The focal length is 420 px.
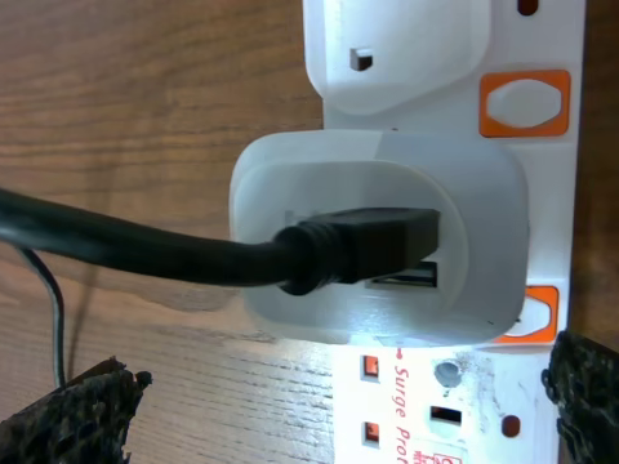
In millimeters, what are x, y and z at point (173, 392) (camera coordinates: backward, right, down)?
(-201, -65, 77)

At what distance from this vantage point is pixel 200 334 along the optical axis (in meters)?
0.188

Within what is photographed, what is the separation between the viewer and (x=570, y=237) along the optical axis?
0.340 ft

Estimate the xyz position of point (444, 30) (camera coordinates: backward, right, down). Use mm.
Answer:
(-98, 32, -48)

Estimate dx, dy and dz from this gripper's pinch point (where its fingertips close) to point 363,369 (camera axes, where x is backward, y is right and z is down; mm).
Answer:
(-32, 14, 7)

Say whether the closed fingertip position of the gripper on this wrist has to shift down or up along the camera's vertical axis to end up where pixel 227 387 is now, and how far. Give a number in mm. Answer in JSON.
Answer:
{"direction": "down", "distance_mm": 34}

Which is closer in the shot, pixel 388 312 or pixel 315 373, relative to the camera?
pixel 388 312

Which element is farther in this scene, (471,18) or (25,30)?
(25,30)

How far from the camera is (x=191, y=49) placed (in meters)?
0.166

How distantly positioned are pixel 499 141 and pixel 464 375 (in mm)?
64

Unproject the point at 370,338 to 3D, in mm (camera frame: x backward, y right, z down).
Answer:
(-91, 13, 23)

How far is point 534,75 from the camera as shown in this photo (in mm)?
97

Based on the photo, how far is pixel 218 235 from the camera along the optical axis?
175 mm

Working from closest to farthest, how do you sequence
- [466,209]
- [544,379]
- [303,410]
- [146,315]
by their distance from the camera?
[466,209] < [544,379] < [303,410] < [146,315]

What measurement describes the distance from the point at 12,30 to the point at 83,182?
0.084m

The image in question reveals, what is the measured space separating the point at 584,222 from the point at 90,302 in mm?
217

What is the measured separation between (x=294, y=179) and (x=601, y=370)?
2.78 inches

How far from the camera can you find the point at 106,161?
0.637ft

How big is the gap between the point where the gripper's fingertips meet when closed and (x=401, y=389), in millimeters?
39

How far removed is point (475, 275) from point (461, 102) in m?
0.047

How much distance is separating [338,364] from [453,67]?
91mm

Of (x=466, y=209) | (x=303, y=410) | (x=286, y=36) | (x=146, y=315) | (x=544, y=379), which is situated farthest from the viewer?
(x=146, y=315)

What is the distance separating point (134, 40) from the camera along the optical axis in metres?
0.177

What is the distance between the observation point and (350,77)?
0.110m

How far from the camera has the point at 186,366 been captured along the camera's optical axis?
0.639 feet

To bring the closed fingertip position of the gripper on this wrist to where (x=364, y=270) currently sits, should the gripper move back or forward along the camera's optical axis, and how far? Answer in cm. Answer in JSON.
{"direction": "back", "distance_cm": 4.1}

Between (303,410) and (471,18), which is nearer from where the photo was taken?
(471,18)
